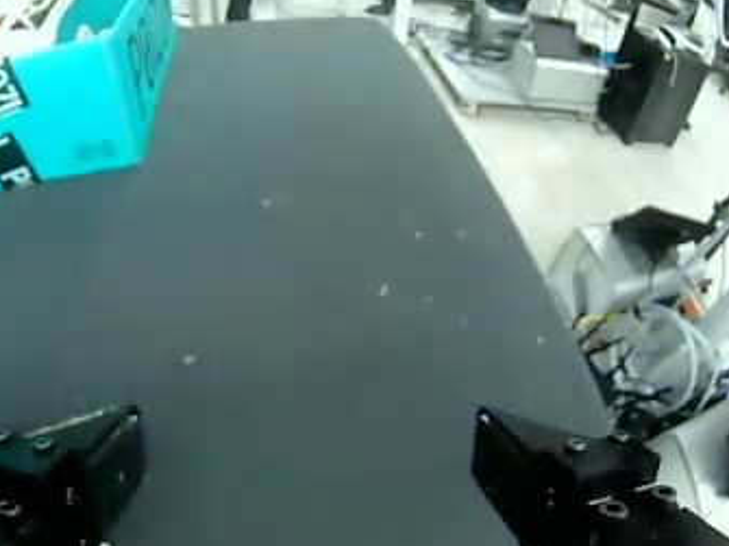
Operator: Estimate the camera's range to the surface at (31, 399).
Robot: Roughly 0.279 metres from the viewpoint.
Operator: Work out how far the surface at (497, 40) is from the camera's viewpoint.
Robot: The surface at (497, 40) sits about 2.177 metres away.
Operator: Check which of the surface at (680, 388) and the surface at (85, 440) is farther from the camera.
Robot: It's the surface at (680, 388).
Operator: What is the distance between the camera and the surface at (55, 296)?
Robot: The depth is 0.339 metres.
